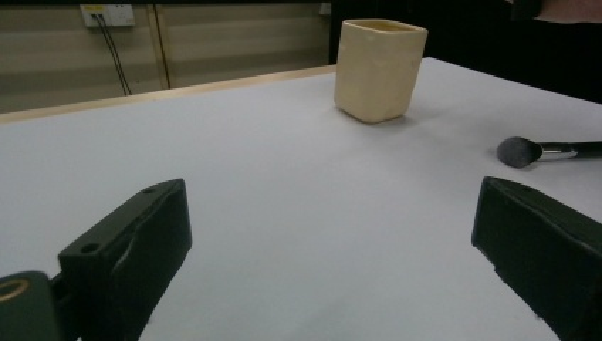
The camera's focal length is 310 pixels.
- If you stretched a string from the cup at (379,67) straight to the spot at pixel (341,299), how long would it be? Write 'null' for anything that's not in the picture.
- My estimate is 25.6 cm.
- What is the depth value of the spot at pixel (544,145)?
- Depth: 32.3 cm.
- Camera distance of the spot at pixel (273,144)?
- That's 33.2 cm.
